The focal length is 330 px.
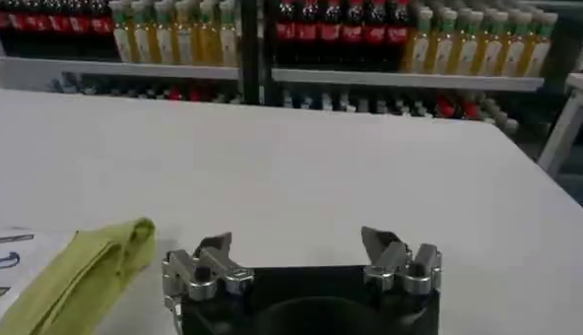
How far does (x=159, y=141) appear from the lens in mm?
493

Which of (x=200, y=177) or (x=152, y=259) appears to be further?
(x=200, y=177)

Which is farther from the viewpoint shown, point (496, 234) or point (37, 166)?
point (37, 166)

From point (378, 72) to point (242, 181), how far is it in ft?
2.66

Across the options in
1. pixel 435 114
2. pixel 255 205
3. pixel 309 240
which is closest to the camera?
pixel 309 240

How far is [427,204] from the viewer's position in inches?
14.99

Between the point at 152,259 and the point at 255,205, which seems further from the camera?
the point at 255,205

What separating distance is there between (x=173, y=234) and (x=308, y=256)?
0.14 meters

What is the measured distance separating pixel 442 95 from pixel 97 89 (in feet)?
4.45

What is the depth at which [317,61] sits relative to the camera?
110.2 centimetres

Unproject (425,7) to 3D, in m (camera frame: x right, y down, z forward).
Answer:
(0.430, -0.512, 1.041)

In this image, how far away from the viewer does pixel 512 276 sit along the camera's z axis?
0.29 metres

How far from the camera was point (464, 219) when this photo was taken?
35.9 cm

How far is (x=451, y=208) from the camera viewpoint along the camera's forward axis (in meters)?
0.38

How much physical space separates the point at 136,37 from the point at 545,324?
124.2 cm

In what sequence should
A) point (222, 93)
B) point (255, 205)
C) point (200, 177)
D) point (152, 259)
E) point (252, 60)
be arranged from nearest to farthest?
point (152, 259) < point (255, 205) < point (200, 177) < point (252, 60) < point (222, 93)

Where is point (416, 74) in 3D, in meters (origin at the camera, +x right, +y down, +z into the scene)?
(0.407, -0.304, 1.066)

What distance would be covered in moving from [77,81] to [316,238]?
1469 mm

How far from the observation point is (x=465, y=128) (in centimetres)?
57.0

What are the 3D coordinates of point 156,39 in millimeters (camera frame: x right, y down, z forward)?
(-460, -432, 1103)

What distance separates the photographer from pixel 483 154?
489mm

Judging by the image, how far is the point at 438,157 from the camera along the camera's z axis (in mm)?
479

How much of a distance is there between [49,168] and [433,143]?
0.55 meters
